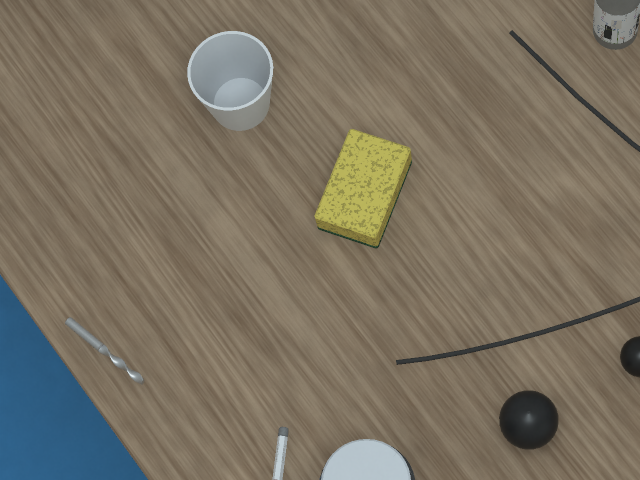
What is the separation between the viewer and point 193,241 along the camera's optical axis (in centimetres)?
227.6

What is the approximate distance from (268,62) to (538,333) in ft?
1.245

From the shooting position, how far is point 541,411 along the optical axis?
2130 mm

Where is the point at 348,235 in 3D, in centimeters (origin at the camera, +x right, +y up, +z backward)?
(2.8, 0.4, -224.8)

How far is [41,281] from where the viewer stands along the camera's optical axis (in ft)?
7.467

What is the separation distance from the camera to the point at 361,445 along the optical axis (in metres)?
2.067

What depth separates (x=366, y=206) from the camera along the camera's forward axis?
2.234 m

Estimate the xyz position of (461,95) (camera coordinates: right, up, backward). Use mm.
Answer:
(144, 147, -2303)

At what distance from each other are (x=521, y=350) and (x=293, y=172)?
297 millimetres

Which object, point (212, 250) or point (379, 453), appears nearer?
point (379, 453)

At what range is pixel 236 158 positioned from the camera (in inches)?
90.62

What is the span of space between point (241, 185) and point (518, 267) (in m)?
0.294

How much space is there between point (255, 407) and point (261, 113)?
301 mm

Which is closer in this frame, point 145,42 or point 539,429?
point 539,429

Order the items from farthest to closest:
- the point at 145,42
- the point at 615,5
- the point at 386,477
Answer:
the point at 145,42 > the point at 615,5 > the point at 386,477

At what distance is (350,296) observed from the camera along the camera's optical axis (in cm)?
224.2

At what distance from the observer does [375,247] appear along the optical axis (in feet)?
7.389
